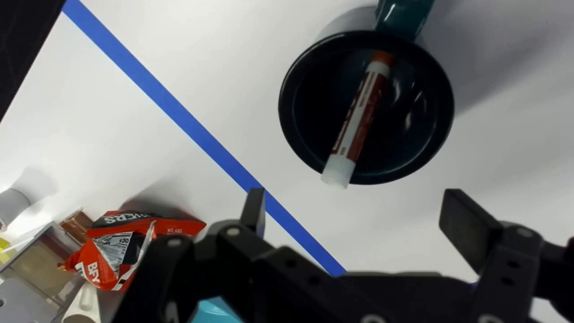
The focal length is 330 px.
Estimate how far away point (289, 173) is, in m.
0.360
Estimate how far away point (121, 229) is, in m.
0.375
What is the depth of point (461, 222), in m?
0.141
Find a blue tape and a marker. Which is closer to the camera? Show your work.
Blue tape: pixel (203, 139), depth ~ 36.0 cm
Marker: pixel (358, 116), depth ~ 21.5 cm
Depths: 21.5 < 36.0
Closer to the camera: marker
